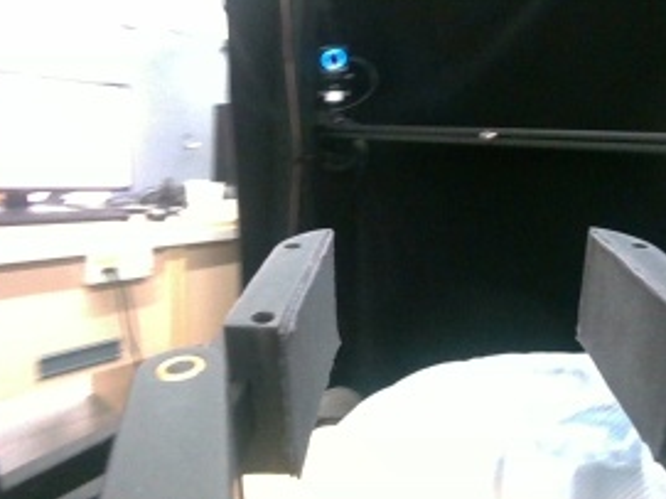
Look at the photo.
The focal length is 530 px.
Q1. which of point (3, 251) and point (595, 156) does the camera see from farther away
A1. point (3, 251)

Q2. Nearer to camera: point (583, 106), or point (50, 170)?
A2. point (583, 106)

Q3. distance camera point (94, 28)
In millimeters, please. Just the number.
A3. 3848

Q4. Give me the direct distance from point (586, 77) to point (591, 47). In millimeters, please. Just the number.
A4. 63

